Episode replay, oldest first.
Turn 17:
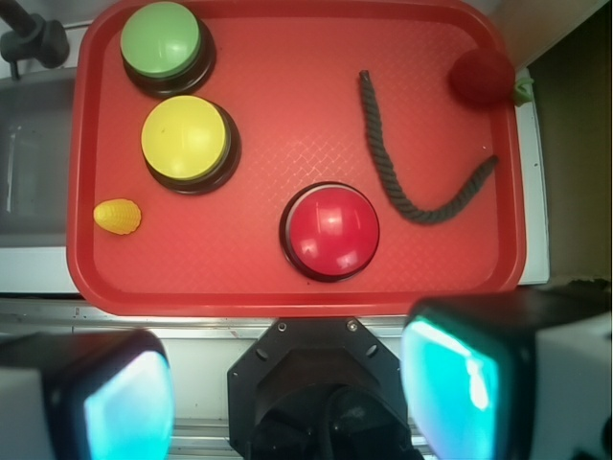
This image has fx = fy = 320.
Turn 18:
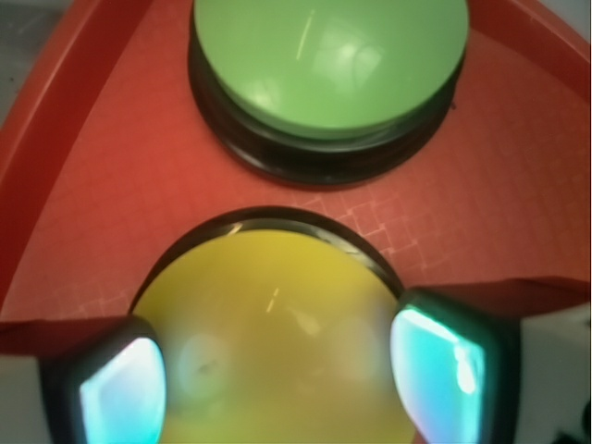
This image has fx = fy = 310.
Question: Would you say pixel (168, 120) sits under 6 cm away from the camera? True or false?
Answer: false

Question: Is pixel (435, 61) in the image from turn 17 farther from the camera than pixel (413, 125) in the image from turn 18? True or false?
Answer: true

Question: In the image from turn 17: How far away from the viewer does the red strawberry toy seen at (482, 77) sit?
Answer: roughly 26.6 cm

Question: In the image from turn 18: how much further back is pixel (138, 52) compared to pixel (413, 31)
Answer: roughly 3.2 cm

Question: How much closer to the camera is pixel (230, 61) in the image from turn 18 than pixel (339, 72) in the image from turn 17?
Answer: 22.2 cm

